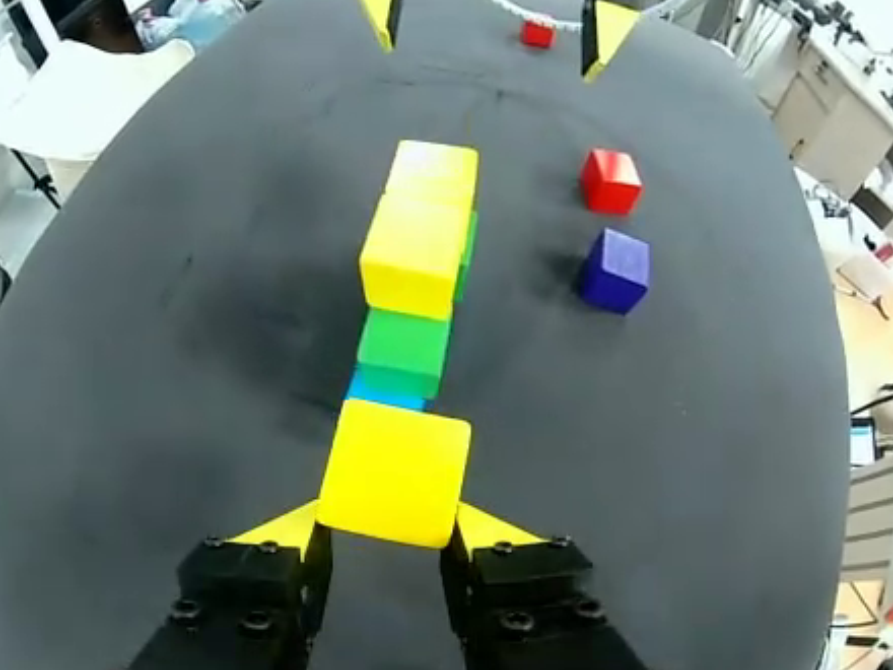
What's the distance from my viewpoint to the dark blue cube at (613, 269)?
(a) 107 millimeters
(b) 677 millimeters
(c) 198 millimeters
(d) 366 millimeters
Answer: c
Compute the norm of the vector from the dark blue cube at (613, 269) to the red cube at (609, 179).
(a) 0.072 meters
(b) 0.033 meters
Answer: a
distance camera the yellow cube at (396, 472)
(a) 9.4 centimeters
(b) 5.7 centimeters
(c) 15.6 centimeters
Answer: a
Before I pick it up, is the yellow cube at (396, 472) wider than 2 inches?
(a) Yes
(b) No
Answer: b
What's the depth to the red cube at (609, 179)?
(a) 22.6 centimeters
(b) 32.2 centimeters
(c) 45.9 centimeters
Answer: a
